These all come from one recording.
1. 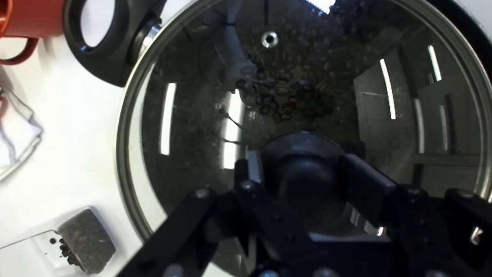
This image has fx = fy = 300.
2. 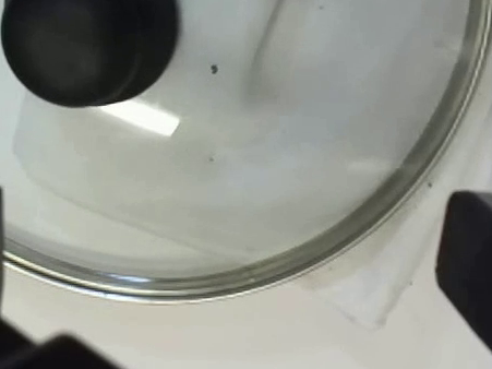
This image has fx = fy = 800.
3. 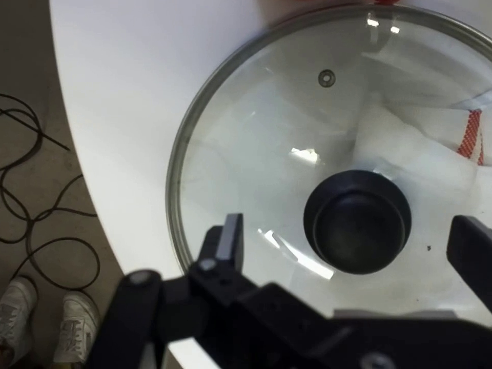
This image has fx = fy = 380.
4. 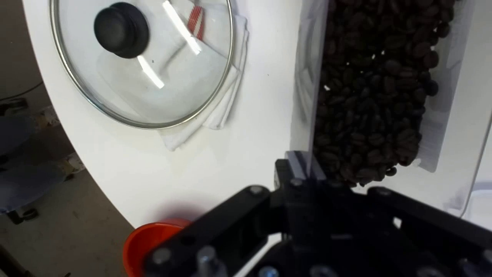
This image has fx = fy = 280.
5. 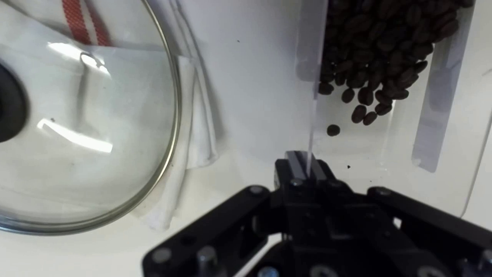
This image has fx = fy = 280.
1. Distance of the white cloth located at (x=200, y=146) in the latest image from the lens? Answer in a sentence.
The camera sees the white cloth located at (x=200, y=146) in the latest image at a depth of 22.2 cm.
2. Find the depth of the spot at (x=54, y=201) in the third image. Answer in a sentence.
The spot at (x=54, y=201) in the third image has a depth from the camera of 112.3 cm.
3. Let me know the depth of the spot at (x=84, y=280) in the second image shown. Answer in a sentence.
From the lens, the spot at (x=84, y=280) in the second image shown is about 34.7 cm away.
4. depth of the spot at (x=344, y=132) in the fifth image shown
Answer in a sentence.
The spot at (x=344, y=132) in the fifth image shown appears at a camera distance of 24.3 cm.
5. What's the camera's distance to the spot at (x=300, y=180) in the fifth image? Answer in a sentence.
Relative to the camera, the spot at (x=300, y=180) in the fifth image sits at a depth of 13.0 cm.
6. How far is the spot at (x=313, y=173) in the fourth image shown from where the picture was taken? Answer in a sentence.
The spot at (x=313, y=173) in the fourth image shown lies at roughly 14.2 cm from the camera.
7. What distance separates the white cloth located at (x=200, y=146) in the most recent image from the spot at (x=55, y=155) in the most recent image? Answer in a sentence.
The distance separating the white cloth located at (x=200, y=146) in the most recent image and the spot at (x=55, y=155) in the most recent image is roughly 10.3 cm.
